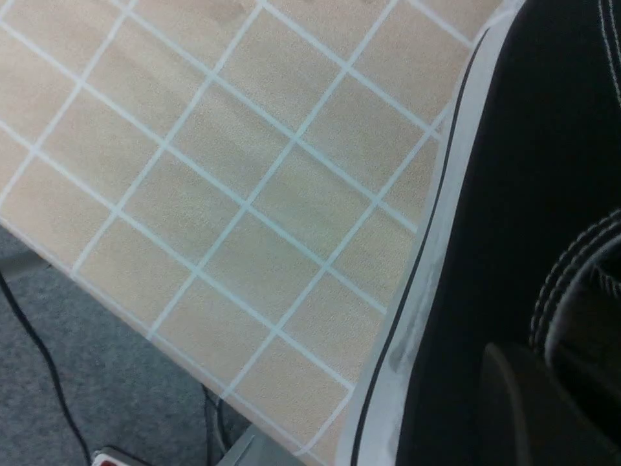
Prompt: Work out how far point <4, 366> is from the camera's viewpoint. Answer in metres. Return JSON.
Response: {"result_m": 1.12}

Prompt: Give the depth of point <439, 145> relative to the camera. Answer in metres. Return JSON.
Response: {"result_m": 0.27}

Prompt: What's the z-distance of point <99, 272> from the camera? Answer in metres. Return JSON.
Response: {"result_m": 0.28}

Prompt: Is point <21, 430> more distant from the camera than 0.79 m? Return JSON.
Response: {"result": true}

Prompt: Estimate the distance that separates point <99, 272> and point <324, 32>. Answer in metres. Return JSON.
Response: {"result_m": 0.16}

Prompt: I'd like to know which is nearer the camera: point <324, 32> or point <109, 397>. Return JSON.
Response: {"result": "point <324, 32>"}

